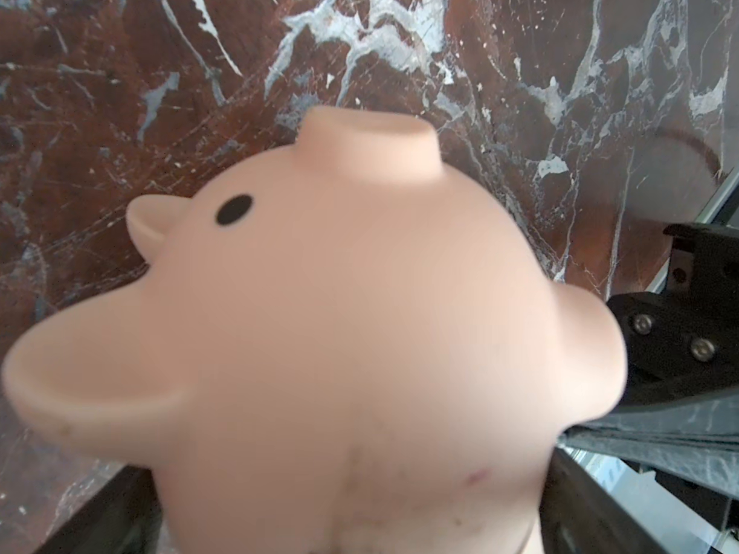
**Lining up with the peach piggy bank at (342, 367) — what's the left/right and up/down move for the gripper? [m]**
0.001 left, 0.044 up

